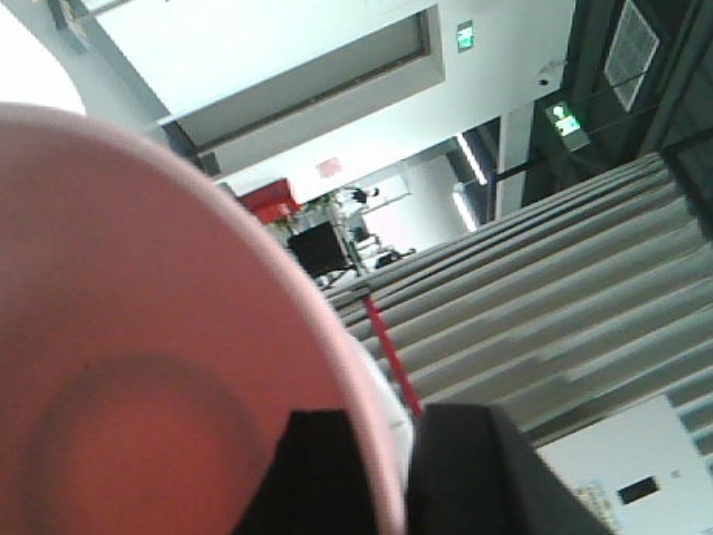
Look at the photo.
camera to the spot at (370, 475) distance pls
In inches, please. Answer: Relative to the camera, the spot at (370, 475) sits at a depth of 3.6 in.
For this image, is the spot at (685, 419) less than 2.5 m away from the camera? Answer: no
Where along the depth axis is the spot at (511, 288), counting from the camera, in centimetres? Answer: Looking through the camera, the spot at (511, 288) is about 353.0 cm away.
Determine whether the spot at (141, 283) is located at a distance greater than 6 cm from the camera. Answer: yes
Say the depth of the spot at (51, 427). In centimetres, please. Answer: The range from the camera to the spot at (51, 427) is 16.1 cm.
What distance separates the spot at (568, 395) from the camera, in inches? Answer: In camera coordinates, the spot at (568, 395) has a depth of 131.9 in.
